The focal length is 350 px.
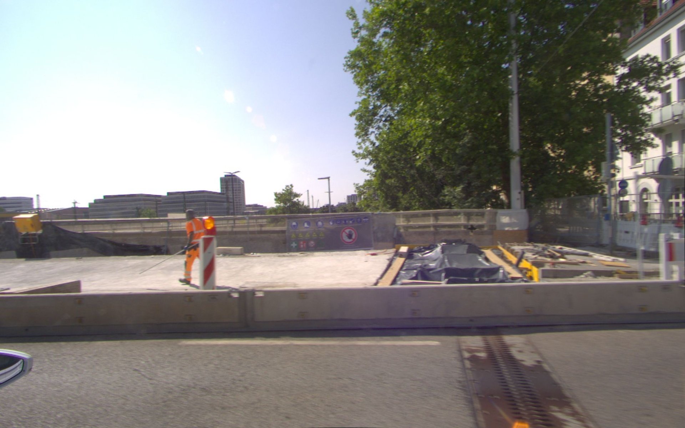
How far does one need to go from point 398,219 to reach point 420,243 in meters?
1.31

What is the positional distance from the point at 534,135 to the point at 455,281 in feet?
36.4

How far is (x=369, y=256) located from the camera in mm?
11569

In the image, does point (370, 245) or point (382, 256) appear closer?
point (382, 256)

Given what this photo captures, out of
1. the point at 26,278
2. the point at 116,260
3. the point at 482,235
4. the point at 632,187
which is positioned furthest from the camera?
the point at 632,187

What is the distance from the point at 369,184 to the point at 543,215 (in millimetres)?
8776

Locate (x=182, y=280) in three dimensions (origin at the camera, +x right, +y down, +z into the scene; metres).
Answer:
(-3.91, 1.41, 8.54)

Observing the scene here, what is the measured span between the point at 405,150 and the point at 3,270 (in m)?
16.8

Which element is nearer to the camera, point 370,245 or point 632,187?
point 370,245

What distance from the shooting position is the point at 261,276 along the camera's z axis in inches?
361

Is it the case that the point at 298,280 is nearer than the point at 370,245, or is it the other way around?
the point at 298,280

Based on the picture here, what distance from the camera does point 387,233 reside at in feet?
46.4

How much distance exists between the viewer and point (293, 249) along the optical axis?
45.9 ft

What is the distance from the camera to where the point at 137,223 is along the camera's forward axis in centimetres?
1453

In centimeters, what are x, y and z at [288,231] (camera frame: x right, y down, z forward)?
(-220, 43, 1413)

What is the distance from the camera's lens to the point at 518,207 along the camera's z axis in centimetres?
1418

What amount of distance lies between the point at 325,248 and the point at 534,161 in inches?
372

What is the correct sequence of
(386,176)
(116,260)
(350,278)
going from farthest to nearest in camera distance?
(386,176) → (116,260) → (350,278)

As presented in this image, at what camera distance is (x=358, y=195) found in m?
20.7

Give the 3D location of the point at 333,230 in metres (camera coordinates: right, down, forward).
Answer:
(-0.37, 0.38, 14.16)

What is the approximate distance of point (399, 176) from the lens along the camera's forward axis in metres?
17.2

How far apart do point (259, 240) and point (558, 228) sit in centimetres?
1289

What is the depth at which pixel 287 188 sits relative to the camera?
59032 millimetres
